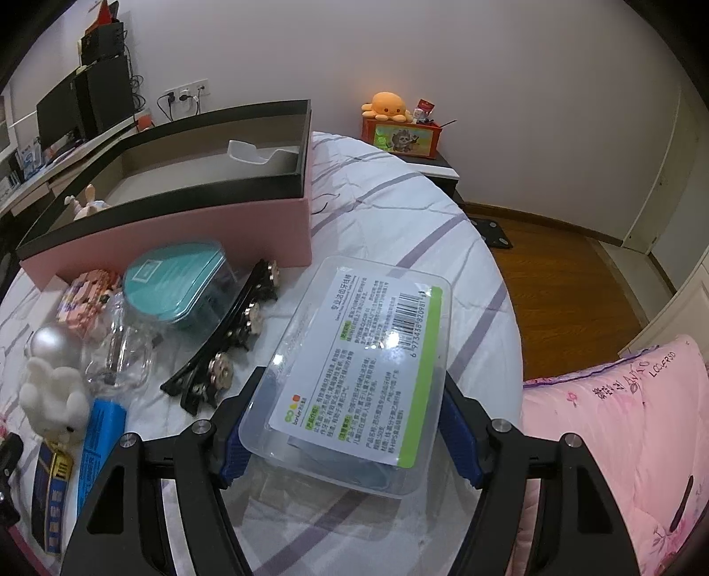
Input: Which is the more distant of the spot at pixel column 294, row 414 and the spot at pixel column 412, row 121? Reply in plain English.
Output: The spot at pixel column 412, row 121 is further.
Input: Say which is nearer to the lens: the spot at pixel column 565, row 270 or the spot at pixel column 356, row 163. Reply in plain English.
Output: Going with the spot at pixel column 356, row 163.
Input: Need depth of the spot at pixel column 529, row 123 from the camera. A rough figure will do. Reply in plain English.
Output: It's about 40 in away.
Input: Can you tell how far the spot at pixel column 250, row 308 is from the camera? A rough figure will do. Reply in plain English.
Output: The depth is 5 in.
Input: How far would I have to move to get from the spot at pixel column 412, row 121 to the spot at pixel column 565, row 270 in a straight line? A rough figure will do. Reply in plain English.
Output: My estimate is 50 in.
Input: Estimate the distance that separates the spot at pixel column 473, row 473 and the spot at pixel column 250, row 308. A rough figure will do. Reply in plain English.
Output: approx 4 in
